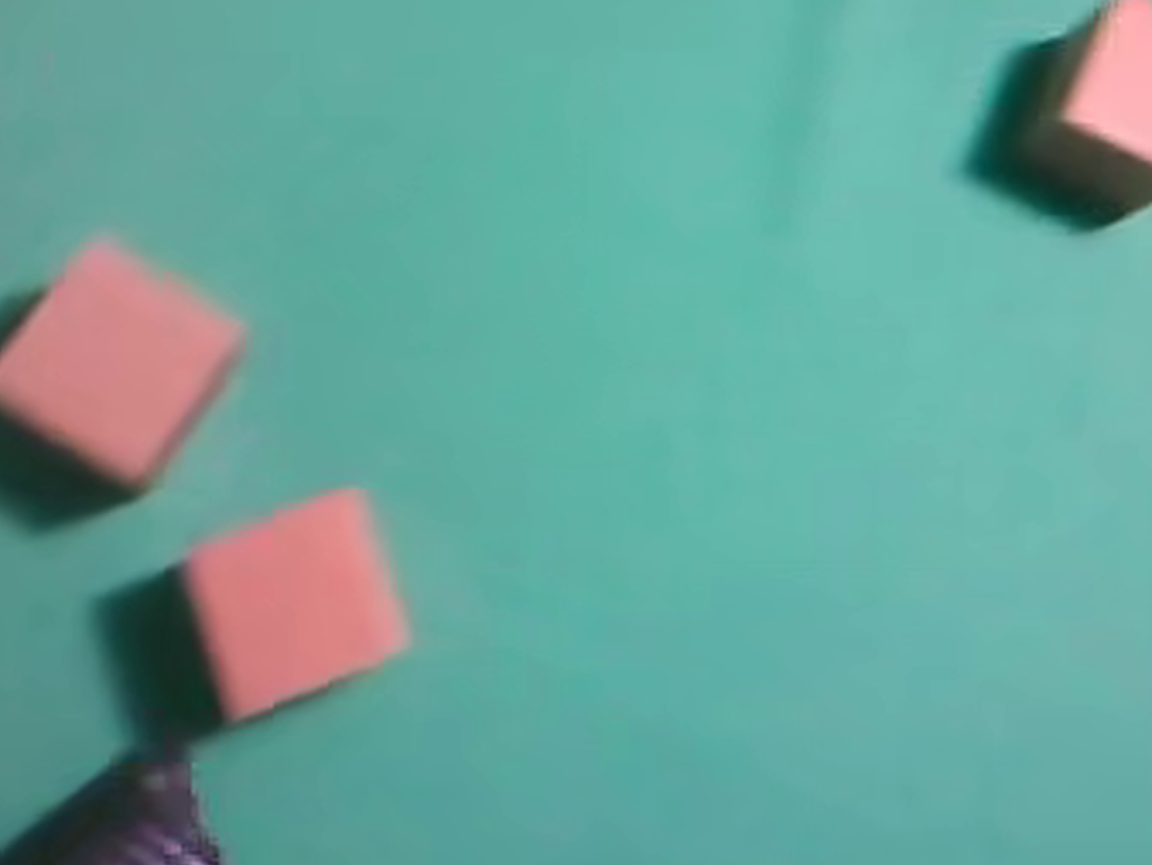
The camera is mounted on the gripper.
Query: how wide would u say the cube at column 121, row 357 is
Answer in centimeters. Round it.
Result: 3 cm
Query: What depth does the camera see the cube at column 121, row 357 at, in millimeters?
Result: 293 mm
